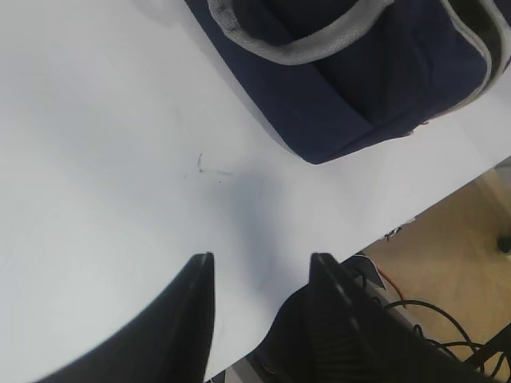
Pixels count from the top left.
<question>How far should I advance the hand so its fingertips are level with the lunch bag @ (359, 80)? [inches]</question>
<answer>approx. 6.1 inches</answer>
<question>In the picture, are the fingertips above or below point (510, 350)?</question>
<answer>above</answer>
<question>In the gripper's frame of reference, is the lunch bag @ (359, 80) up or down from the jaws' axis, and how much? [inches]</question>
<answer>1.8 inches up</answer>
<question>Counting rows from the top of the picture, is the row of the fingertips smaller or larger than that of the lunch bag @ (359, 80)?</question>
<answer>larger</answer>
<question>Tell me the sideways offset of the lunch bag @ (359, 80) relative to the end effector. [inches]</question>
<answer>2.4 inches to the right</answer>
